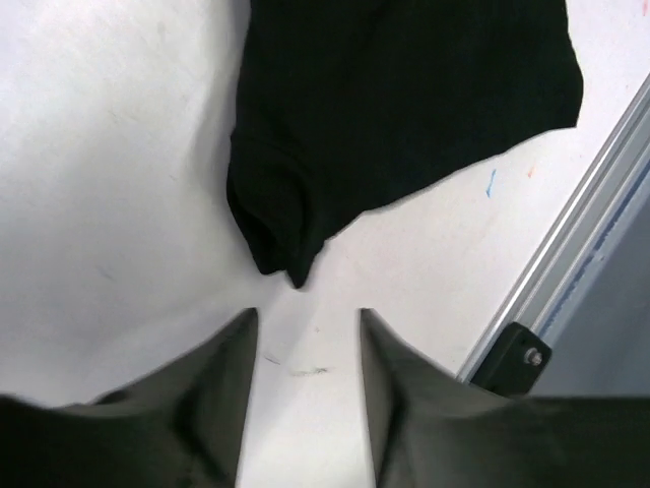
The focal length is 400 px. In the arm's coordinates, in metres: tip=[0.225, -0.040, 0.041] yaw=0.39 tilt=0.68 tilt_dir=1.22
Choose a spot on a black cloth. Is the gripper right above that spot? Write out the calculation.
Black cloth: pixel (384, 136)
Going straight down, the gripper lands at: (276, 278)
Offset right in the image ≈ 0.046 m
Offset up in the image ≈ 0.060 m
Image right, in the arm's axes = (cos(yaw), sin(yaw)) = (cos(0.39), sin(0.39)) = (0.925, 0.380)
Image up, in the arm's axes = (-sin(yaw), cos(yaw)) = (-0.380, 0.925)
Move = offset right × image right + offset up × image up = 0.046 × (0.925, 0.380) + 0.060 × (-0.380, 0.925) = (0.020, 0.073) m
Goal = tip + move = (0.225, -0.040) + (0.020, 0.073) = (0.245, 0.033) m
Distance to move = √(0.020² + 0.073²) = 0.076 m
Lined up (within 0.02 m)? 0.076 ≥ 0.02, so no
